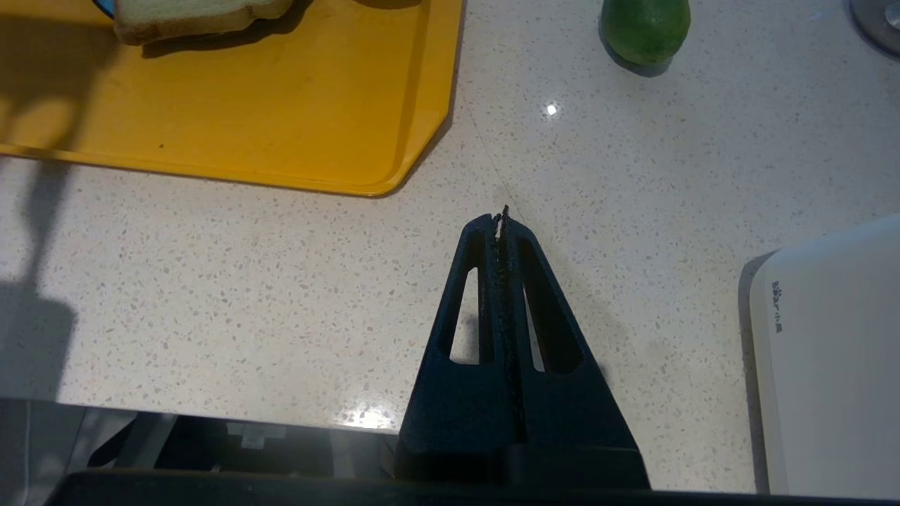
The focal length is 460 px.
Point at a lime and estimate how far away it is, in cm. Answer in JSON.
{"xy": [645, 23], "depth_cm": 35.1}
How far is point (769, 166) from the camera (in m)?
0.377
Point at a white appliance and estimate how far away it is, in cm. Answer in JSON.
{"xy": [826, 283], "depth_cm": 26.0}
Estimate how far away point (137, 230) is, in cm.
32.9
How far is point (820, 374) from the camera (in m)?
0.259
